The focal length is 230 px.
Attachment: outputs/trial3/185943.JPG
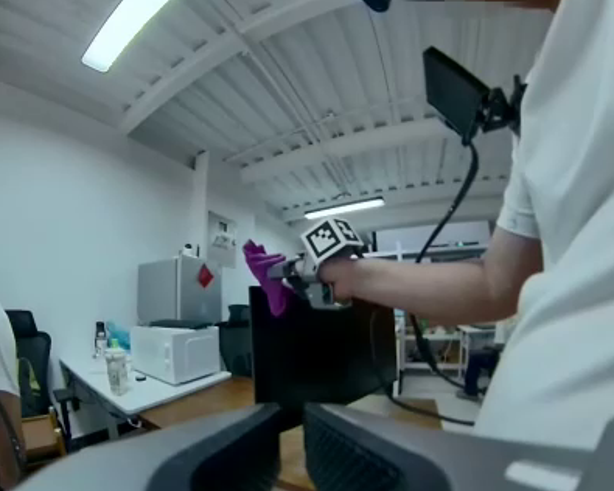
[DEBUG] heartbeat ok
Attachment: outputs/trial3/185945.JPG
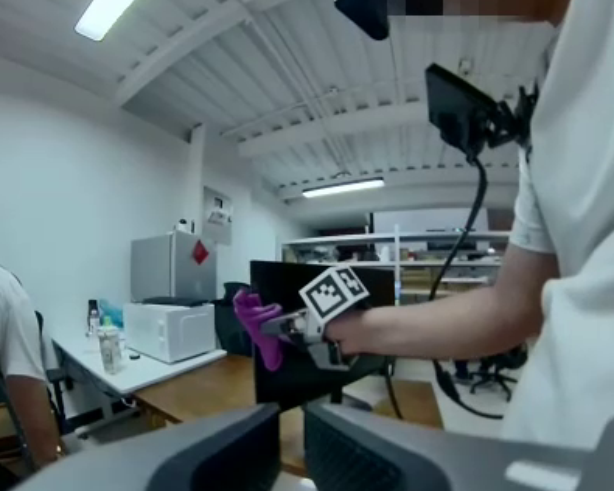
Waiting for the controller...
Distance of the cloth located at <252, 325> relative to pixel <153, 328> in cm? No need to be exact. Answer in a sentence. The actual distance between pixel <153, 328> and the cloth located at <252, 325> is close to 77 centimetres.
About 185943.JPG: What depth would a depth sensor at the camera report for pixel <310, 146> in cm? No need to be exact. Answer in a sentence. Seen from the camera, pixel <310, 146> lies at a depth of 251 centimetres.
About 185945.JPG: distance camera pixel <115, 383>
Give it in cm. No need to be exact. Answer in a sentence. Relative to the camera, pixel <115, 383> sits at a depth of 58 centimetres.
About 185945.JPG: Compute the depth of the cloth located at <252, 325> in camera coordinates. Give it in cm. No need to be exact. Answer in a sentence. The cloth located at <252, 325> is at a depth of 41 centimetres.
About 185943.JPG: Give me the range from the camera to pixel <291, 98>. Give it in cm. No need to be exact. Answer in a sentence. Along the camera's viewing axis, pixel <291, 98> is 189 centimetres out.
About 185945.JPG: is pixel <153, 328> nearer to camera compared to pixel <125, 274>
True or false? true
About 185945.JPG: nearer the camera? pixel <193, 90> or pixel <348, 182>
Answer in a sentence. Depth-wise, of pixel <193, 90> and pixel <348, 182>, the nearer is pixel <193, 90>.
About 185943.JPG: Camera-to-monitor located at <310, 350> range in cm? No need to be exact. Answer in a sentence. The image puts the monitor located at <310, 350> at a depth of 54 centimetres.
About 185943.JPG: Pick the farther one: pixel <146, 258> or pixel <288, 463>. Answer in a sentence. Given pixel <146, 258> and pixel <288, 463>, the farther one from the lens is pixel <146, 258>.
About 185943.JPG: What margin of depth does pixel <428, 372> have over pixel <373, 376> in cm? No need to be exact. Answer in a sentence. Subtracting the depth of pixel <373, 376> from that of pixel <428, 372> gives 204 centimetres.
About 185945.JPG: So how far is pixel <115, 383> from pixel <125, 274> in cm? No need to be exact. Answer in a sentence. Going straight from pixel <115, 383> to pixel <125, 274> covers 124 centimetres.
